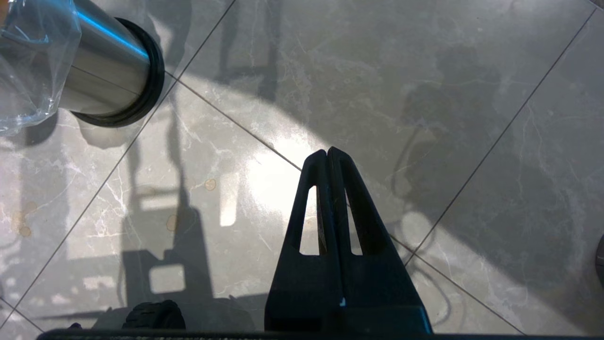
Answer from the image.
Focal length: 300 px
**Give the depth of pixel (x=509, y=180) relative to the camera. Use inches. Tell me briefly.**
Along the camera's viewing axis, pixel (x=509, y=180) is 23.2 inches out.

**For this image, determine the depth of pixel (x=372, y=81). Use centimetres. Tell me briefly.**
The camera sees pixel (x=372, y=81) at a depth of 60.3 centimetres.

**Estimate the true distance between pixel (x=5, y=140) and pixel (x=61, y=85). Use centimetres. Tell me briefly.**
In the real scene, pixel (x=5, y=140) and pixel (x=61, y=85) are separated by 37.4 centimetres, point to point.

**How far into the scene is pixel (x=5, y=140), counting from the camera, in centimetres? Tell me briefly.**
Pixel (x=5, y=140) lies at roughly 64.1 centimetres from the camera.

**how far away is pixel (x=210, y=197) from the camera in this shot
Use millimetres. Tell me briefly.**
The distance between the lens and pixel (x=210, y=197) is 620 millimetres.

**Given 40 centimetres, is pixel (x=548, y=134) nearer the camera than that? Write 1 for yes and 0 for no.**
0

